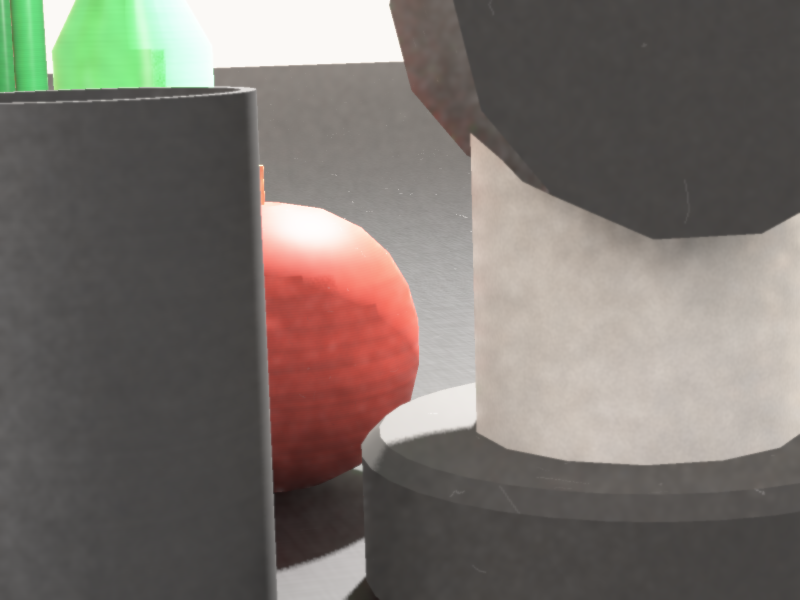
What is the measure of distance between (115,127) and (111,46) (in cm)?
32.4

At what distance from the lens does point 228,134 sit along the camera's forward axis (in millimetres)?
314

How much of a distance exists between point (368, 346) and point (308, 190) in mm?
832

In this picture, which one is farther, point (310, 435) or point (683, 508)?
point (310, 435)

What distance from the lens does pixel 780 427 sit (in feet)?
1.098

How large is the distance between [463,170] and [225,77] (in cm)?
274.6

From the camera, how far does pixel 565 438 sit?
1.080 feet

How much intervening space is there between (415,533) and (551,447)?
3.2 cm

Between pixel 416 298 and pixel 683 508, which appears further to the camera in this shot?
pixel 416 298

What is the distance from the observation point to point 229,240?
31.6cm

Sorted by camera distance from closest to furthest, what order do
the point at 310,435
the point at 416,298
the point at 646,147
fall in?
the point at 646,147 < the point at 310,435 < the point at 416,298

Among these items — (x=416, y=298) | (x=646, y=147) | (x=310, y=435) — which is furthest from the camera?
(x=416, y=298)

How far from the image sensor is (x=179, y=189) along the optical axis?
30.5 cm

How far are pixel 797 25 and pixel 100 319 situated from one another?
0.135m

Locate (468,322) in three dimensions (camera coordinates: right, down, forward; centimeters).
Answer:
(2.8, 0.9, 68.0)

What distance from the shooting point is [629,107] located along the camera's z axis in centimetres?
29.8

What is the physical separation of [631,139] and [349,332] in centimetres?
12.8

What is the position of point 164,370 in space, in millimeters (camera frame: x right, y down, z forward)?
(-43, 13, 308)

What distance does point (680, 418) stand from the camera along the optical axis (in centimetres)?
32.4

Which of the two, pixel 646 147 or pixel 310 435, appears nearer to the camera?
pixel 646 147

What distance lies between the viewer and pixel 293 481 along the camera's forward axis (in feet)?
1.389

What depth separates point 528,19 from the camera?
294 millimetres

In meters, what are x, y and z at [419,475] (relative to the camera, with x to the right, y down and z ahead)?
(0.004, 0.034, 0.328)
